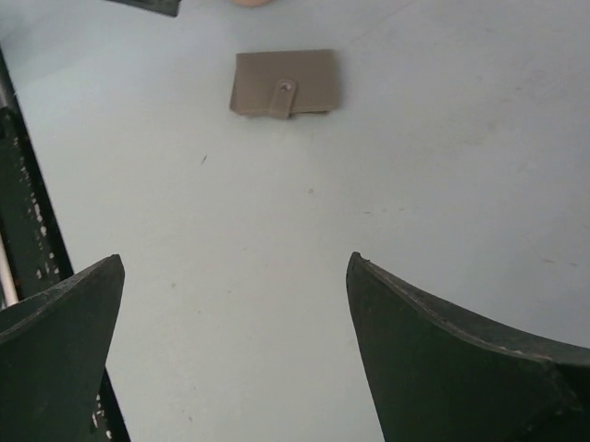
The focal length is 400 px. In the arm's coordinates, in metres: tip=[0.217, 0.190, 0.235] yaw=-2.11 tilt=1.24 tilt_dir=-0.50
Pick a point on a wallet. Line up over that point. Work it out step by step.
Wallet: at (287, 81)
Where the gripper would land: (266, 322)
Offset right in the picture ~ 0.030 m
Offset up in the picture ~ 0.240 m
Picture right, in the arm's axes = (cos(yaw), sin(yaw)) = (cos(-2.11), sin(-2.11)) = (-0.513, -0.858)
Picture up, in the arm's axes = (-sin(yaw), cos(yaw)) = (0.858, -0.513)
Move = offset right * picture right + offset up * picture up = 0.030 * (-0.513, -0.858) + 0.240 * (0.858, -0.513) = (0.191, -0.149) m
Target = tip + move = (0.217, 0.190) + (0.191, -0.149) = (0.408, 0.041) m
Length of the move = sqrt(0.191**2 + (-0.149)**2) = 0.242 m
Lined up already (within 0.02 m)? 0.242 >= 0.02, so no
